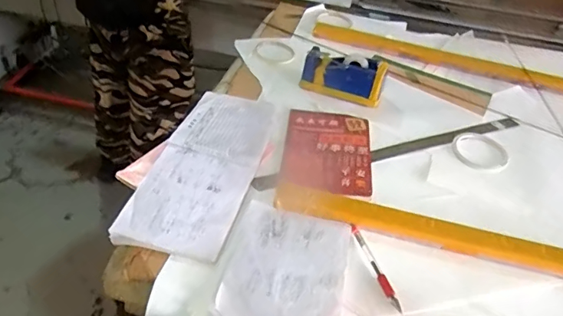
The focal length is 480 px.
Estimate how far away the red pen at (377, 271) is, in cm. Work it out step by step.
Opposite edges: (350, 225), (401, 314)
Physical span across the line of sight ≈ 12.3 cm
Span in the image = √((401 − 350)² + (314 − 225)²) = 103 px
Depth = focal length × physical span / span in the image = 480 × 12.3 / 103 = 57.3 cm
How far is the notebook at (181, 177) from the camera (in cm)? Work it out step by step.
Opposite edges: (231, 95), (158, 251)
Physical span across the line of sight ≈ 24.8 cm
Span in the image = √((231 − 158)² + (251 − 95)²) = 172 px
Depth = focal length × physical span / span in the image = 480 × 24.8 / 172 = 69.2 cm
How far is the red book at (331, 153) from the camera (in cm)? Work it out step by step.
Opposite edges: (281, 158), (370, 157)
Physical span across the line of sight ≈ 13.7 cm
Span in the image = √((370 − 281)² + (158 − 157)²) = 89 px
Depth = focal length × physical span / span in the image = 480 × 13.7 / 89 = 73.9 cm
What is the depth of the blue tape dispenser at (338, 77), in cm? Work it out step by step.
Opposite edges: (304, 64), (382, 85)
Physical span across the line of sight ≈ 14.5 cm
Span in the image = √((382 − 304)² + (85 − 64)²) = 81 px
Depth = focal length × physical span / span in the image = 480 × 14.5 / 81 = 85.9 cm
